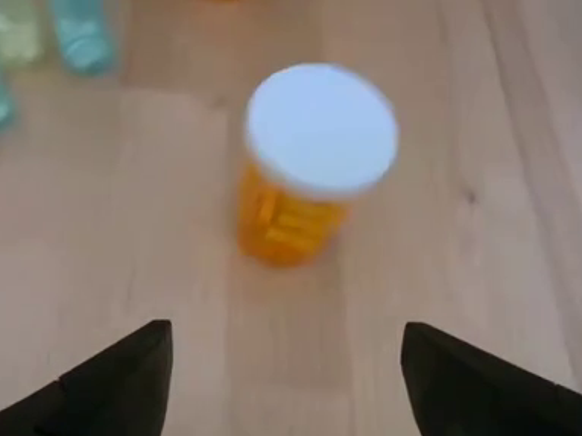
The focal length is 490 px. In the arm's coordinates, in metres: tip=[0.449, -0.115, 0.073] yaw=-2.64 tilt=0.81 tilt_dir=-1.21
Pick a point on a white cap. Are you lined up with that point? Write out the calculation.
White cap: at (322, 126)
Going straight down, the gripper lands at: (240, 409)
Offset right in the image: about 0.015 m
Offset up in the image: about 0.071 m
Image right, in the arm's axes = (cos(yaw), sin(yaw)) = (cos(-2.64), sin(-2.64)) = (-0.877, -0.481)
Image up, in the arm's axes = (-sin(yaw), cos(yaw)) = (0.481, -0.877)
Move = offset right * image right + offset up * image up = 0.015 * (-0.877, -0.481) + 0.071 * (0.481, -0.877) = (0.021, -0.069) m
Target = tip + move = (0.449, -0.115) + (0.021, -0.069) = (0.470, -0.184) m
Length of the move = sqrt(0.021^2 + (-0.069)^2) = 0.072 m
Lined up (within 0.02 m)? 0.072 >= 0.02, so no
